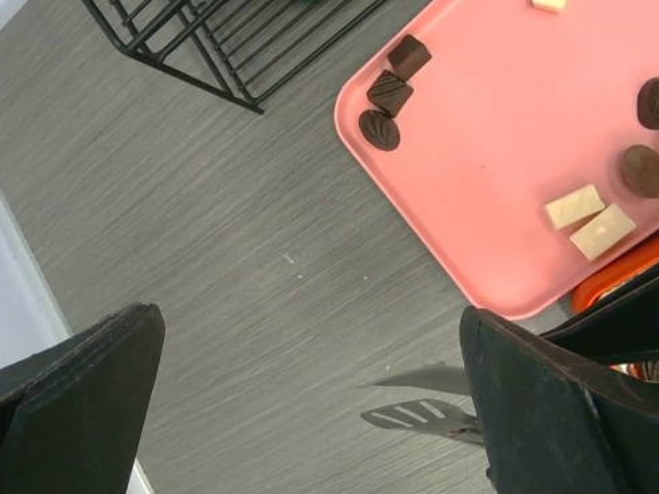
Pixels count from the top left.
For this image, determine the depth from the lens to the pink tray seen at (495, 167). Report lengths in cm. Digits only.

37.8

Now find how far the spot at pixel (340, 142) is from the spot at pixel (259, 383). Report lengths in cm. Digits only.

21.6

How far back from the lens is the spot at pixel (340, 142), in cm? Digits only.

41.8

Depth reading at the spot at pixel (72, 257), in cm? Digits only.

51.1

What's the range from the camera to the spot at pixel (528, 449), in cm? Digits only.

10.4

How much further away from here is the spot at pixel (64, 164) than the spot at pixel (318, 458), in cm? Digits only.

7.2

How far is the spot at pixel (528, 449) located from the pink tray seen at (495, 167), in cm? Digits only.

30.2

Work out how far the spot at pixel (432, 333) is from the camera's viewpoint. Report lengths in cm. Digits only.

40.1

